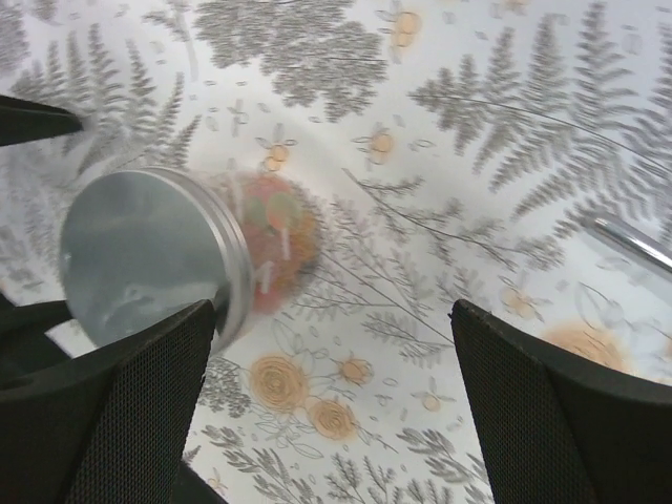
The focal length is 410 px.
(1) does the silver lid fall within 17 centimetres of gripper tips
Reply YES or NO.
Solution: YES
